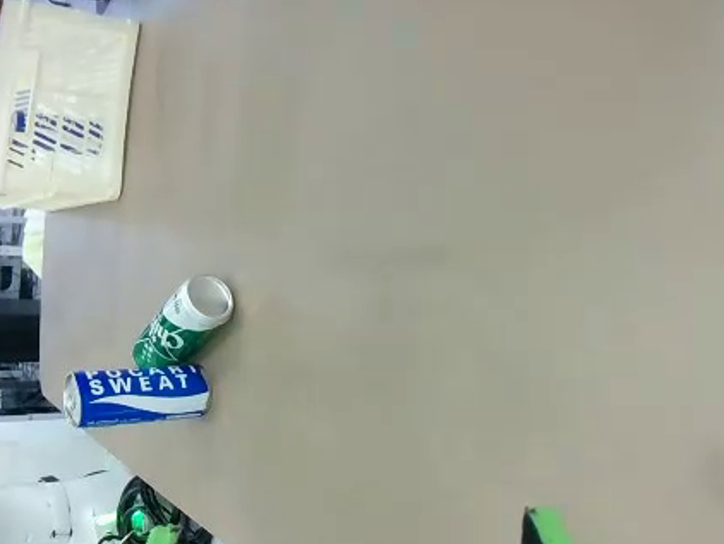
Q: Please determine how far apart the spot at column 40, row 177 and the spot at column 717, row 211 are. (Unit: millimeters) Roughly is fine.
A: 683 mm
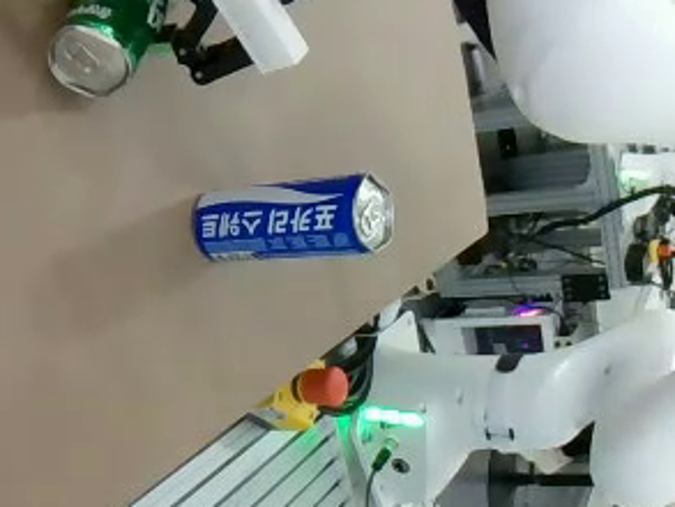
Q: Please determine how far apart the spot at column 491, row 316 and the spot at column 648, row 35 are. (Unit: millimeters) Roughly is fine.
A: 2936 mm
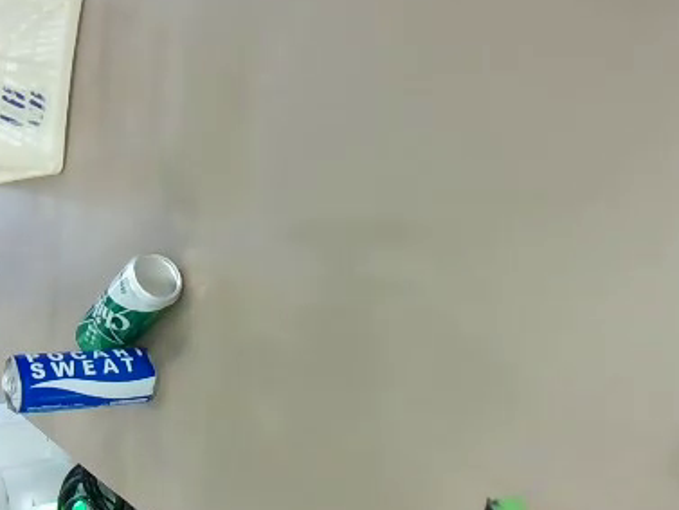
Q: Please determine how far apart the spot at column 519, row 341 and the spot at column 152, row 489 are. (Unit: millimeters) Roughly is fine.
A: 379 mm
